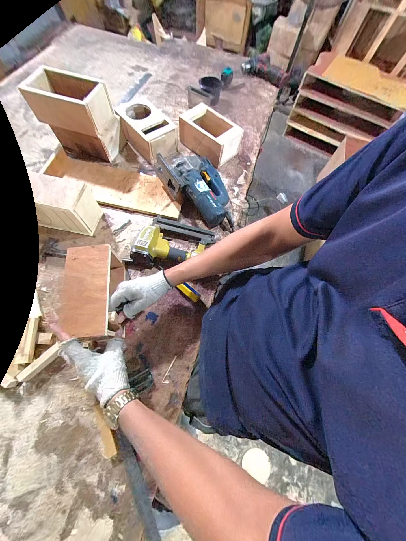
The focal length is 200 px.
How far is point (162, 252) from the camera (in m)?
0.517
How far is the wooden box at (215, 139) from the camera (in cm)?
71.0
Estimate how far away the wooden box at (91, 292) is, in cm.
45.1
